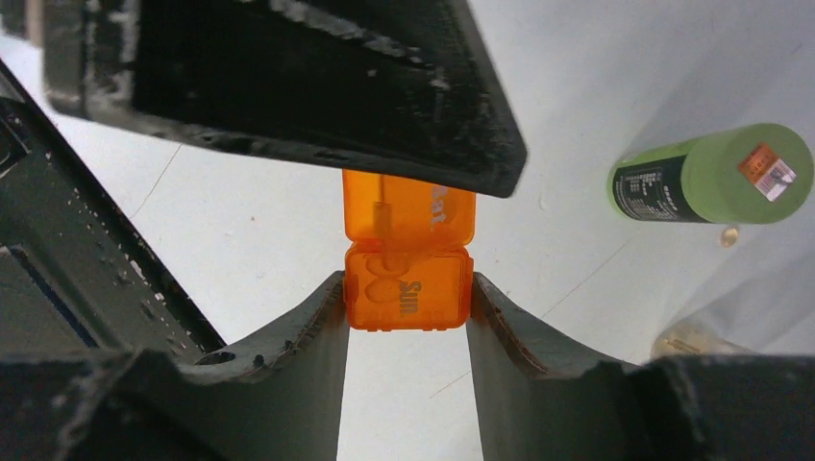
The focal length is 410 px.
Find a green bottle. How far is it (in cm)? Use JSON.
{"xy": [731, 177], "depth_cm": 19.6}
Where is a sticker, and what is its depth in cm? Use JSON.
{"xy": [765, 170], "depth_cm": 19.6}
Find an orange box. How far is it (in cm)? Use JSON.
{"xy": [408, 288], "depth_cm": 12.7}
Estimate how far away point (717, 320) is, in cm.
30.9
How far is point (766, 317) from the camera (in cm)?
31.0
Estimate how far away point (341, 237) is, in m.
0.297
